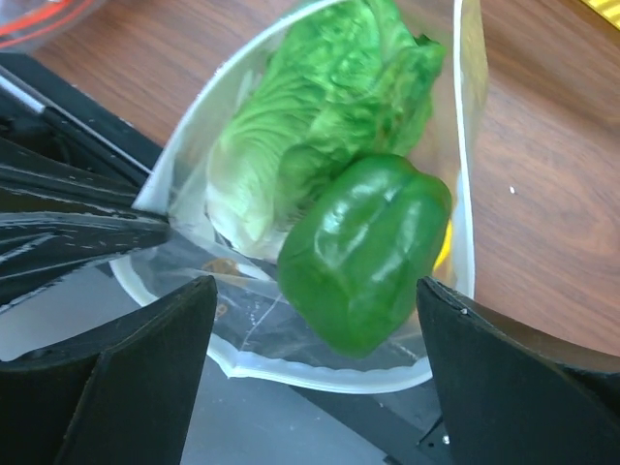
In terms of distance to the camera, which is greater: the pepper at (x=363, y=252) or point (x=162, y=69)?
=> Point (x=162, y=69).
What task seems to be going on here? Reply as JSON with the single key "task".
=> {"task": "putting vegetables into a bag or taking them out"}
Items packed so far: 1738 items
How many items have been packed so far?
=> So far, 1738 items have been packed.
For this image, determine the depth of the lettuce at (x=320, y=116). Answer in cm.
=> 19.1 cm.
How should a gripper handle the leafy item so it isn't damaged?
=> Grip it gently and lift it slowly so the leaves don't tear or get crushed.
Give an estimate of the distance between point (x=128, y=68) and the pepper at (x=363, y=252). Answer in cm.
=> 34.2 cm.
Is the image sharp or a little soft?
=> A little soft
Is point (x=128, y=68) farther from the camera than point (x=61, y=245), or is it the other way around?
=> Point (x=128, y=68).
